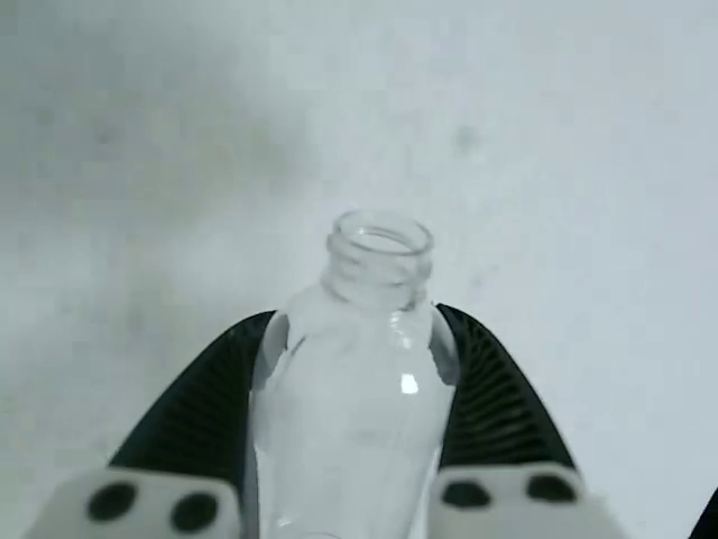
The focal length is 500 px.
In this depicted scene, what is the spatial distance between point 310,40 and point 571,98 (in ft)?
0.34

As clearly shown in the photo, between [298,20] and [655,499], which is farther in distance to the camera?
[655,499]

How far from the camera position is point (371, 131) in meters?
0.16

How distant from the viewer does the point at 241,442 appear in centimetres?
8.8

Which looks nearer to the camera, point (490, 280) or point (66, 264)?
point (66, 264)

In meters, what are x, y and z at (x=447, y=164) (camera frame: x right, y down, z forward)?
(0.027, -0.036, 0.173)

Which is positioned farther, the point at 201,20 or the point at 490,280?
the point at 490,280

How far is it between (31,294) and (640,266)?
0.754ft

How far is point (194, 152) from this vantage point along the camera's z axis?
14.0cm

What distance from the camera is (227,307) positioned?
156 mm

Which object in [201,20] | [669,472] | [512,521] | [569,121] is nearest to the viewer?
[512,521]

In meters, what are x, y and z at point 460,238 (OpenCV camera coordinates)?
(0.033, -0.011, 0.184)

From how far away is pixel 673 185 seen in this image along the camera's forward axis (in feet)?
0.72

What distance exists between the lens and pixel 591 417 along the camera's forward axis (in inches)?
9.51

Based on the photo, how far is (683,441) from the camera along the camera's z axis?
27.7cm

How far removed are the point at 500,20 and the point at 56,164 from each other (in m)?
0.14

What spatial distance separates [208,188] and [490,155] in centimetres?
9.7

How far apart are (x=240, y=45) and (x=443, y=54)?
0.07m

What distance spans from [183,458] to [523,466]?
0.05 meters

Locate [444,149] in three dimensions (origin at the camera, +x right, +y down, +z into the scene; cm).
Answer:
(2.6, -4.1, 17.1)

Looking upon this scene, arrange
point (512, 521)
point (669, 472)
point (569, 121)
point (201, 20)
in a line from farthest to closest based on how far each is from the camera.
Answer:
point (669, 472) → point (569, 121) → point (201, 20) → point (512, 521)

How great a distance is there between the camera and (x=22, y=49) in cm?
12.0

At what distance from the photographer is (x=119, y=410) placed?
15.3 centimetres
